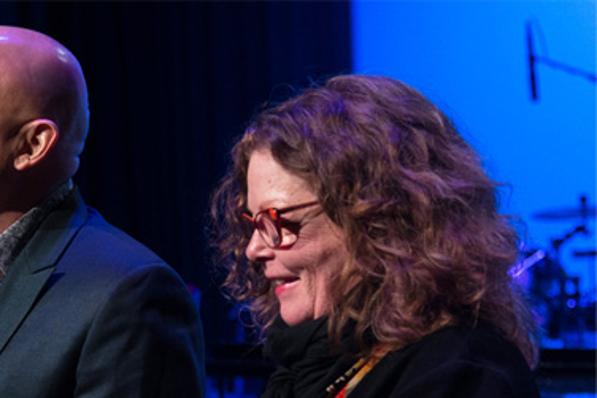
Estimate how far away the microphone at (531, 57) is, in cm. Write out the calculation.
Edges: (529, 22), (535, 101)
True size across the line of sight: about 21.2 cm
Size in the image = sqrt((535 - 529)^2 + (101 - 22)^2) = 79 px
Focal length: about 2370 px
Depth = focal length * true size / size in the image = 2370 * 21.2 / 79 = 636.0 cm
